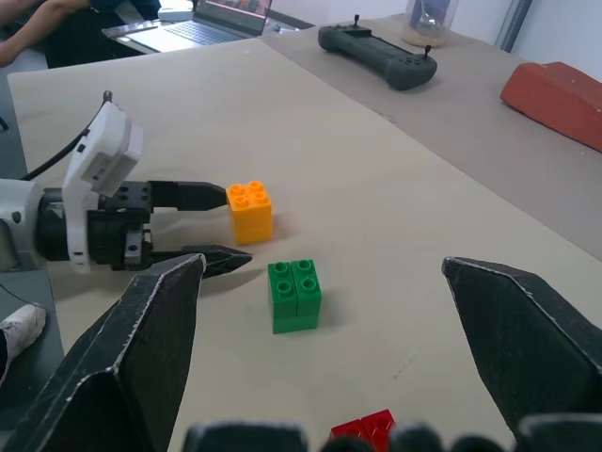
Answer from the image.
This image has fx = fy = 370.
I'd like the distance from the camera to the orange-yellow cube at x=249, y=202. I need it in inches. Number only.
11.3
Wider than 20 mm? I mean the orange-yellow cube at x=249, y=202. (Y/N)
Y
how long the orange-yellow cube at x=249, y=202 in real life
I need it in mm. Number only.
45
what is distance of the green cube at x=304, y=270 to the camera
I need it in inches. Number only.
9.4
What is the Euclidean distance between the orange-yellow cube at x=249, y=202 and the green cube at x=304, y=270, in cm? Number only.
7.8
